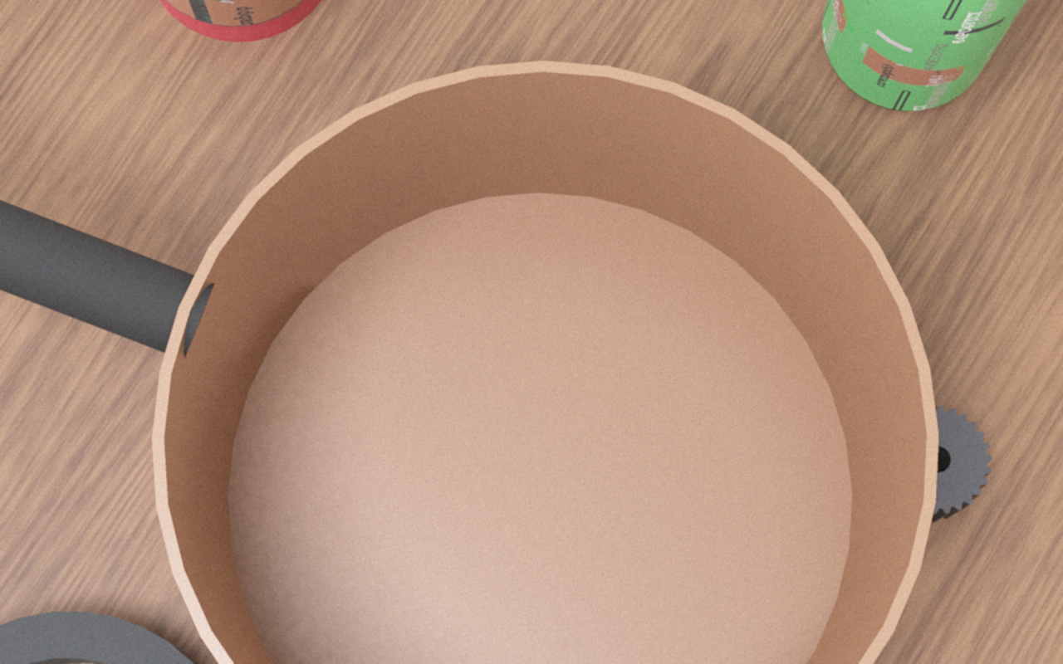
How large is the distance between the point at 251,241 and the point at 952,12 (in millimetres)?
201

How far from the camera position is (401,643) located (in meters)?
0.688

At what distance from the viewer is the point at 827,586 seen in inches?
27.26

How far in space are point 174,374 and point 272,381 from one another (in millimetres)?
109

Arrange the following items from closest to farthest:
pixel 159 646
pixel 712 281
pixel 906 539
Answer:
pixel 906 539, pixel 159 646, pixel 712 281

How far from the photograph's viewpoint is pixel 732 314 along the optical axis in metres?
0.709

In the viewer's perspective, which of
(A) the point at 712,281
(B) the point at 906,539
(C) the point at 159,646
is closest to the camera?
(B) the point at 906,539

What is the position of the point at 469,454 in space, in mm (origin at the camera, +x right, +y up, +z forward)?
(-19, -37, 700)

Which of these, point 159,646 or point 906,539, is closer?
point 906,539

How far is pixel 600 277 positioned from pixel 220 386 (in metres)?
0.126

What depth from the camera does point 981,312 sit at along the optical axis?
2.342 feet

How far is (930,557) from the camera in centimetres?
69.9

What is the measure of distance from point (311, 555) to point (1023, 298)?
23.2 cm

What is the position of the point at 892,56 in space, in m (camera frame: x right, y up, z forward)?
(0.106, 0.081, 0.679)

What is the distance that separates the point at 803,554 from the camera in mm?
694

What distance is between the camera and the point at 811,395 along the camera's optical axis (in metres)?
0.704

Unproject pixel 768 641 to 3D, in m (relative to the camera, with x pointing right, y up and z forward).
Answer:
(0.071, -0.092, 0.689)

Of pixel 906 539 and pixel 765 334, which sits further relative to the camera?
pixel 765 334

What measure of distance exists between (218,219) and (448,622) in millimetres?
144

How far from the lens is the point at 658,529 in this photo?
2.282 ft

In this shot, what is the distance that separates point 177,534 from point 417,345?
5.52 inches

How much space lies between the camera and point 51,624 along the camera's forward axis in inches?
26.31
